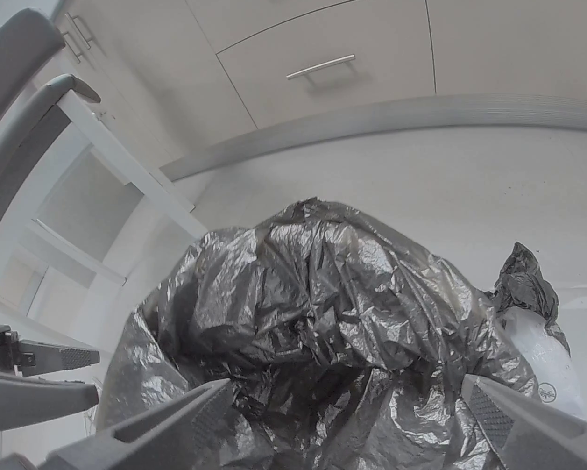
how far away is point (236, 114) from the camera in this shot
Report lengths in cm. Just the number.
63.1
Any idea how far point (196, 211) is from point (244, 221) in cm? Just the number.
24.4
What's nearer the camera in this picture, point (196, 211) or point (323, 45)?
point (323, 45)
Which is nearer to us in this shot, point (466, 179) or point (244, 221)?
point (466, 179)
